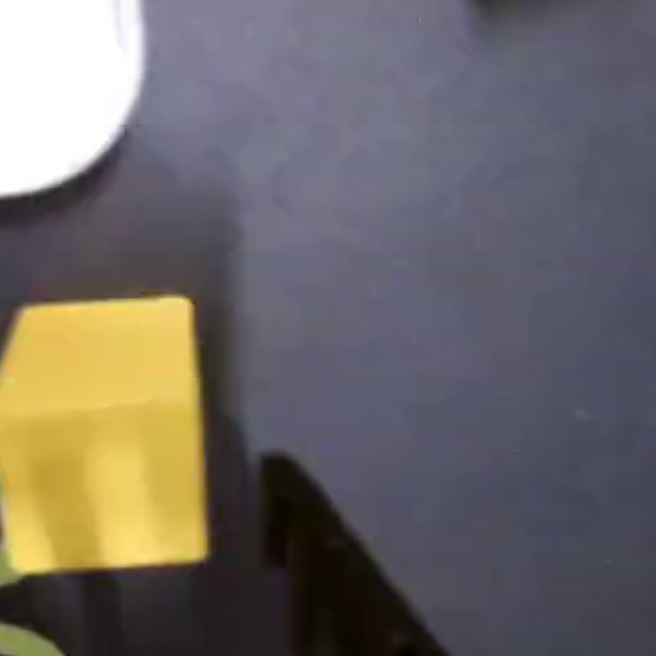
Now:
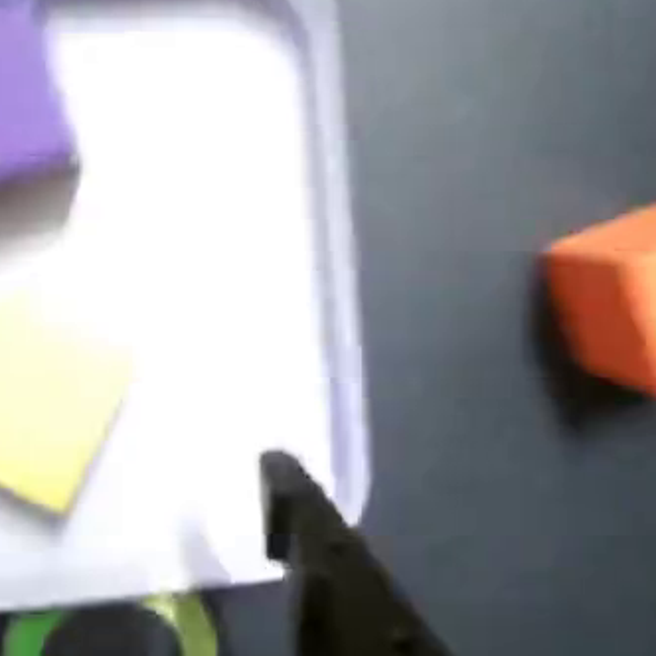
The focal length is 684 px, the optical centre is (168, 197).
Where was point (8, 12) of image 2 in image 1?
out of view
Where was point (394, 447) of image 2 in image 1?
[359, 23]
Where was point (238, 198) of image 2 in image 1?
out of view
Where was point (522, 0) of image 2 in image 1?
out of view
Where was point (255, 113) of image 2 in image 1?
out of view
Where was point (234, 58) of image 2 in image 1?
out of view
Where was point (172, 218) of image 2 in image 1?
out of view
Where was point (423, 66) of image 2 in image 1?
out of view
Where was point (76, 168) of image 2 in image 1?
out of view
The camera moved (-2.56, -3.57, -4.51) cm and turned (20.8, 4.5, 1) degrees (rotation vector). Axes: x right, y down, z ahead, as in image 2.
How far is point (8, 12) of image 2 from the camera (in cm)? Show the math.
Match in image 1: out of view, so can't triangulate
Depth ≈ 9.6 cm
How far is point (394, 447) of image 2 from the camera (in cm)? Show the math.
Match in image 1: (359, 23)
Lens distortion: small
Without the rotation = (359, 23) rotated by (-20.8, -4.5, -1) degrees = (297, 274)
Parallax in y = 274 − 447 = -173 px
Pixels from centre = 274 − 197 = 77 px
Depth = (focal length × move down − pixels from centre × move ahead) ÷ parallax = (684 × (-3.57) − 77 × (-4.51)) ÷ (-173) = (-2441.88 − (-347.27)) ÷ (-173) = -2094.61 ÷ (-173) = 12.1 cm
